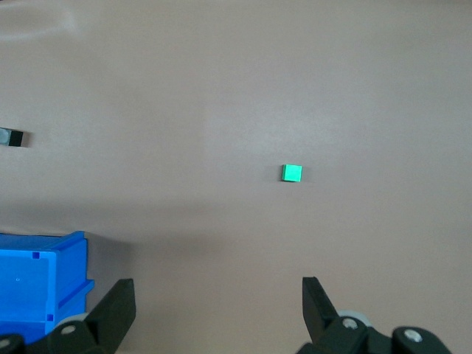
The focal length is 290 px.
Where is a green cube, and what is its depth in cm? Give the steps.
Location: (292, 171)
Edge pixels: (282, 172), (301, 174)
Apparent span = sqrt((301 - 282)**2 + (174 - 172)**2) = 19 px
Physical span ~ 4.2 cm
Depth = focal length * physical span / apparent span = 290 * 4.2 / 19 = 64.1 cm
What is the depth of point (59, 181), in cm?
66.1
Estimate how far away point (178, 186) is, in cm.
66.2
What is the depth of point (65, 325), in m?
0.10
